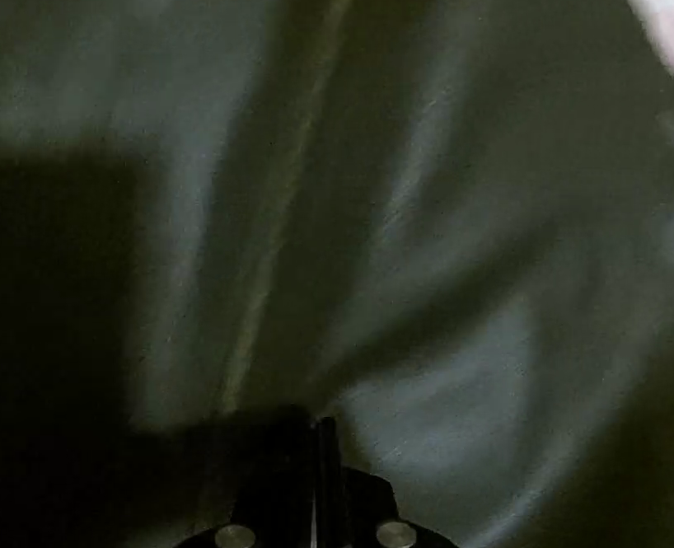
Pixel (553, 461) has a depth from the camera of 0.15 m.
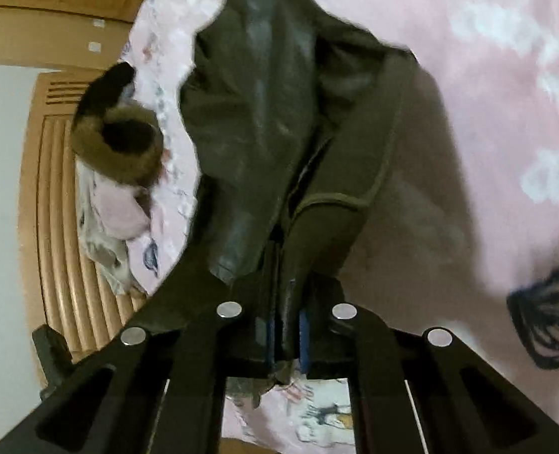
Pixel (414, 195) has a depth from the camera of 0.31 m.
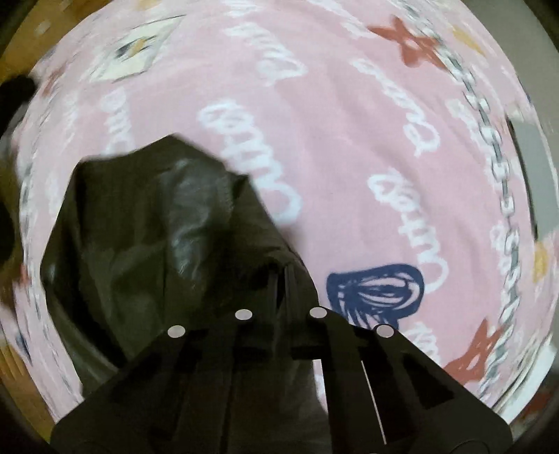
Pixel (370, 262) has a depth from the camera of 0.23 m.
